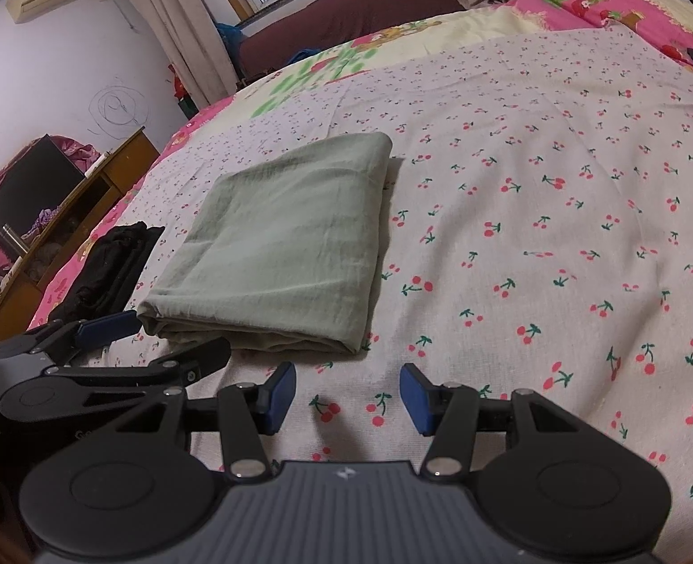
Distance of the spot at (93,236) from camera < 46 centimetres? True or false?
Answer: false
Is the spot at (325,223) nearer the camera than the spot at (477,109), or is it the reverse?
Answer: the spot at (325,223)
Compute the depth of the spot at (115,97) in camera coordinates. Roughly is fine. Say it as you would aloud.
Answer: one hundred sixty-five centimetres
Does the camera see the spot at (396,311) from a shorter distance than the spot at (197,204)? True or false?
Answer: true
